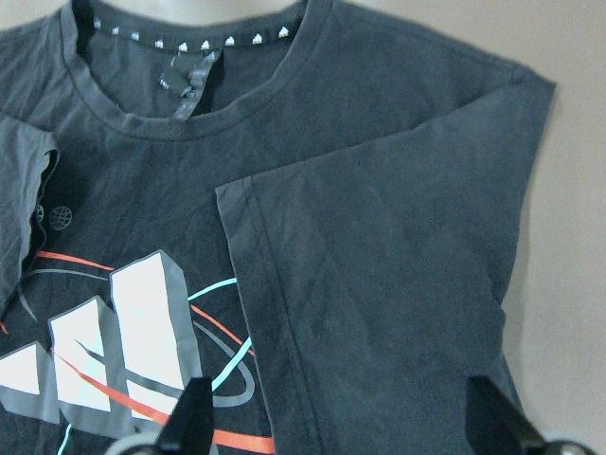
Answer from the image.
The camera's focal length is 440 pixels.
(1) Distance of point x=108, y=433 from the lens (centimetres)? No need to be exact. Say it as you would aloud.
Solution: Twenty-six centimetres
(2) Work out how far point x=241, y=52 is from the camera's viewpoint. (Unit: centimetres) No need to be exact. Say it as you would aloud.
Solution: Thirty-one centimetres
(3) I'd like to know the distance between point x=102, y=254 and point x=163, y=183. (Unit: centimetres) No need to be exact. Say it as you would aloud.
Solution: Six centimetres
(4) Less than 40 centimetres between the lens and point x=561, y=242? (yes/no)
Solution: Yes
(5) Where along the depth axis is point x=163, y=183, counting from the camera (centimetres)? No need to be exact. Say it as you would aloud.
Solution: Twenty-nine centimetres
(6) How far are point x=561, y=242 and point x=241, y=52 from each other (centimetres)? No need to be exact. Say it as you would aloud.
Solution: Twenty-four centimetres
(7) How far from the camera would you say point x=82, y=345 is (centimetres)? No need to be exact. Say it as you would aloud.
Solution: Twenty-seven centimetres
